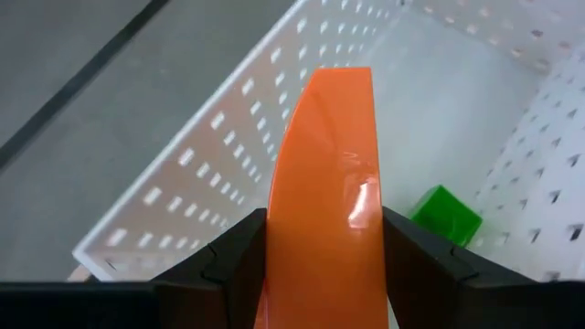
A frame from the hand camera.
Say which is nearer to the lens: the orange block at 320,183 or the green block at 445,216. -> the orange block
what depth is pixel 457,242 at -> 17.5 centimetres
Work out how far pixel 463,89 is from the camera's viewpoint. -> 23.8 centimetres
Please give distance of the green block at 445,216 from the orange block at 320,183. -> 12.1 centimetres
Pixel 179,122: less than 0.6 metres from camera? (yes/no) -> no
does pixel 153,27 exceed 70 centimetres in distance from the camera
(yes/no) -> yes
